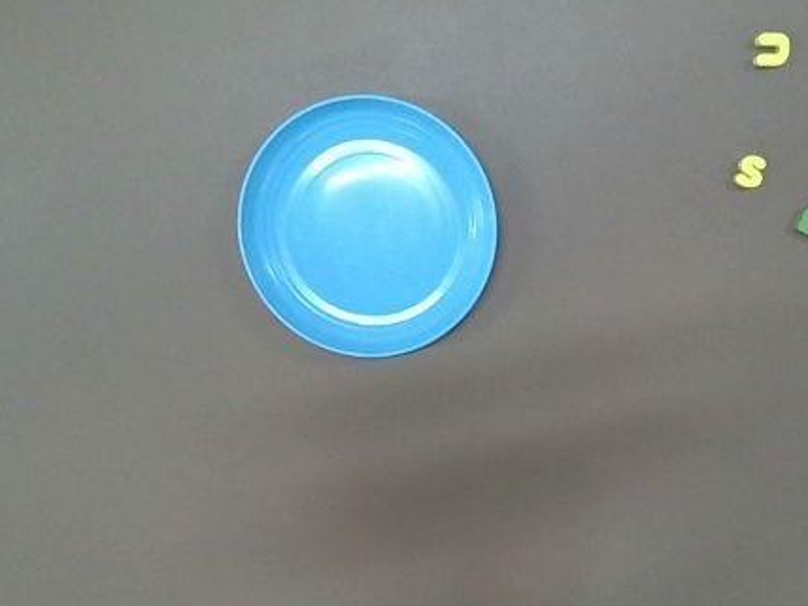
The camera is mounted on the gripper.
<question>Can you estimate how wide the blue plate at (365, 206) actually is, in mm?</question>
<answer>about 195 mm</answer>
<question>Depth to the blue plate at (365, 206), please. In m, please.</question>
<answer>about 0.571 m</answer>
